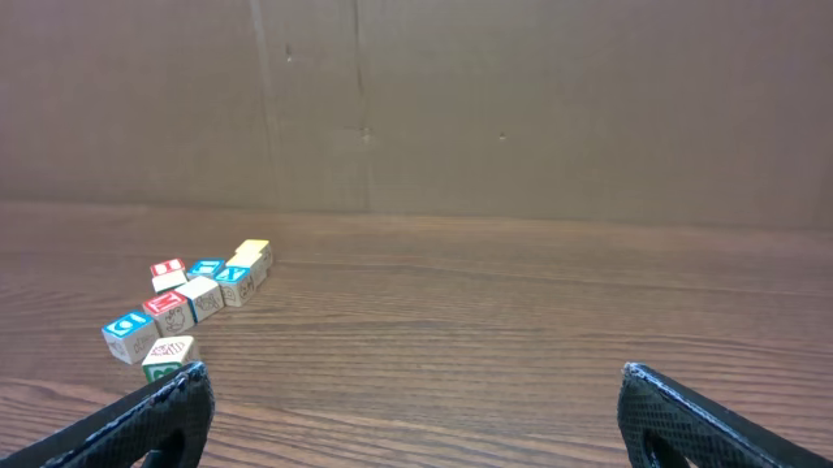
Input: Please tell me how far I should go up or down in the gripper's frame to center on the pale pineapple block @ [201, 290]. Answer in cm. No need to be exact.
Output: 15 centimetres down
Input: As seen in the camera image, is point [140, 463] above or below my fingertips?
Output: below
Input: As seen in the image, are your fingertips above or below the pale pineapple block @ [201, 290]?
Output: below
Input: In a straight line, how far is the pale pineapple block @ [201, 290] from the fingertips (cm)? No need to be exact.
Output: 38 centimetres
